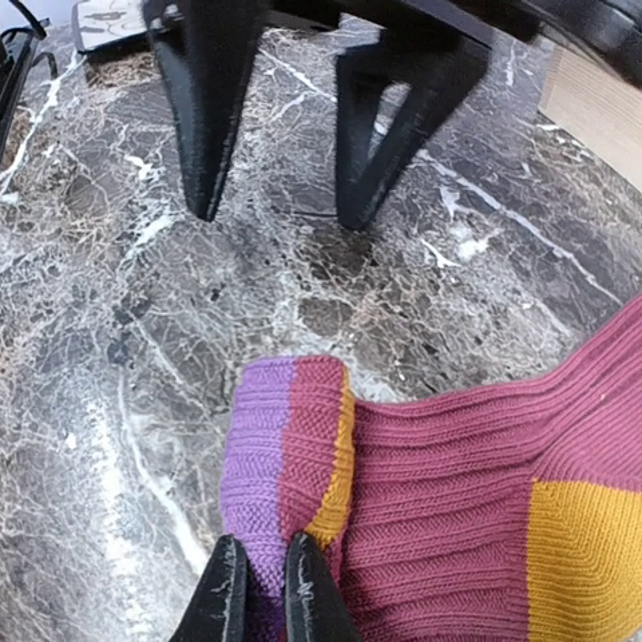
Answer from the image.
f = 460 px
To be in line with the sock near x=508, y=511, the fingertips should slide 6.1 centimetres right.
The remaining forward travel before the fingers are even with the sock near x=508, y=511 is 0.6 centimetres.
